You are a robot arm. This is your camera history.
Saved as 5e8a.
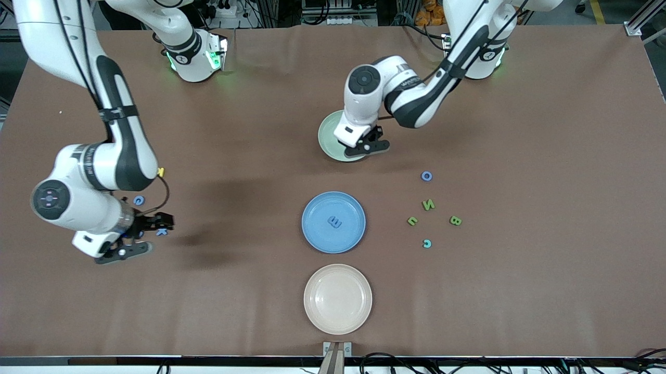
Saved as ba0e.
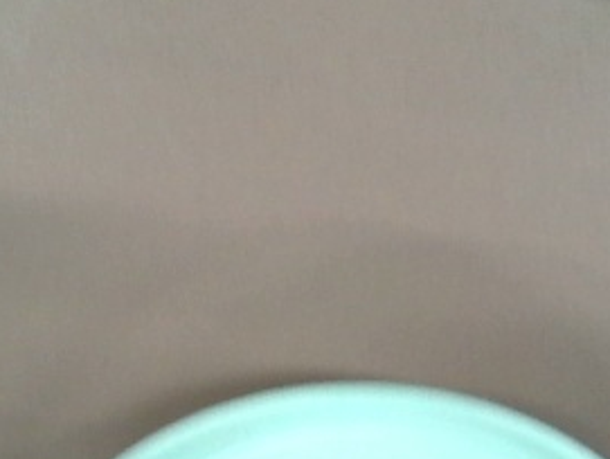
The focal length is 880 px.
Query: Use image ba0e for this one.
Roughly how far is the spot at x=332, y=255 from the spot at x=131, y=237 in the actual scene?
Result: 5cm
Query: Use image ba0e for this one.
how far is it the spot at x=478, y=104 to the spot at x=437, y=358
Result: 7cm
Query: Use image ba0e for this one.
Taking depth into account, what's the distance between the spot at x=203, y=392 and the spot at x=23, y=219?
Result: 7cm
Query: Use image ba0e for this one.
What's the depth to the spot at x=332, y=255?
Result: 23cm
